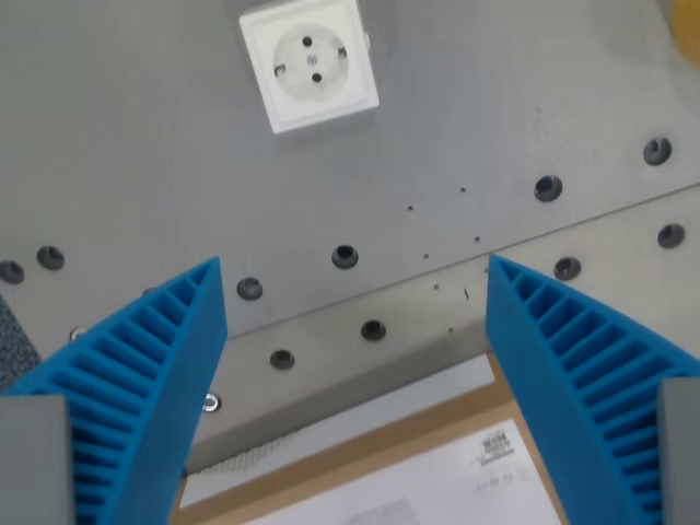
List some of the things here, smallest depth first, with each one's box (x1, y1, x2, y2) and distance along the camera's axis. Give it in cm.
1. white power socket: [240, 0, 378, 133]; 36.7 cm
2. cardboard box: [171, 354, 568, 525]; 43.9 cm
3. white paper: [249, 420, 560, 525]; 44.2 cm

